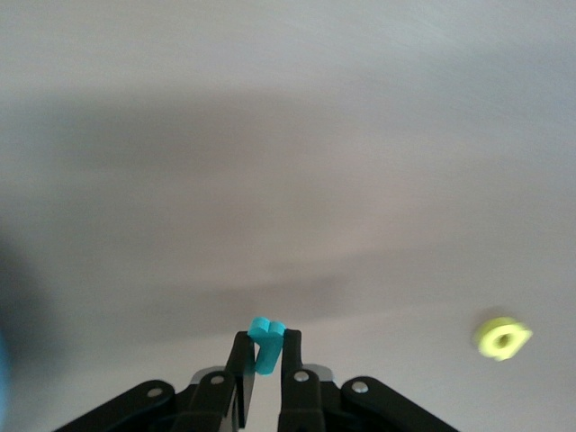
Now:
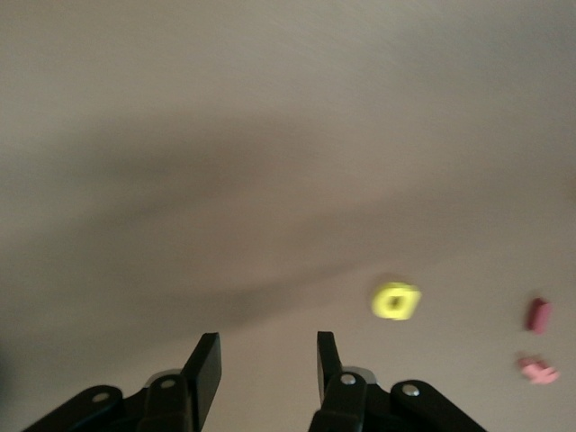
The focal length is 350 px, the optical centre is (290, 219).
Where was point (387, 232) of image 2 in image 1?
[515, 264]
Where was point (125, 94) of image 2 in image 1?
[284, 59]
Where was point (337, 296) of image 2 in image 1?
[441, 324]
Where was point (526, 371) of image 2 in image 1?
out of view
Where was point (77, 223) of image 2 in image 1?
[186, 200]
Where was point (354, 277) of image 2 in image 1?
[465, 307]
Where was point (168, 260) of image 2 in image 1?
[276, 258]
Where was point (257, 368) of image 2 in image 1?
hidden
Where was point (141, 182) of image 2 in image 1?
[272, 165]
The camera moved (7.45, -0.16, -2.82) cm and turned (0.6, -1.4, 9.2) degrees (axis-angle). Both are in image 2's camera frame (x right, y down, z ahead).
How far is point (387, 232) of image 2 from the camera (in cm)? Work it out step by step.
In image 1: (515, 264)
Lens distortion: small
Without the rotation = (515, 264) rotated by (-0.6, 1.4, -9.2) degrees = (532, 231)
Parallax in x = 532 - 387 = 145 px
Pixels from centre = 532 - 290 = 242 px
Depth = (focal length * move right - pixels from centre * move ahead) / parallax = (350 * 7.45 - 242 * (-2.82)) / 145 = (2607.5 - (-682.44)) / 145 = 3289.94 / 145 = 22.7 cm
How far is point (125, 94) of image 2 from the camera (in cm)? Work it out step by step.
In image 1: (284, 59)
Lens distortion: small
Without the rotation = (284, 59) rotated by (-0.6, 1.4, -9.2) degrees = (267, 66)
Parallax in x = 267 - 125 = 142 px
Pixels from centre = 267 - 290 = -23 px
Depth = (focal length * move right - pixels from centre * move ahead) / parallax = (350 * 7.45 - (-23) * (-2.82)) / 142 = (2607.5 - 64.86) / 142 = 2542.64 / 142 = 17.9 cm
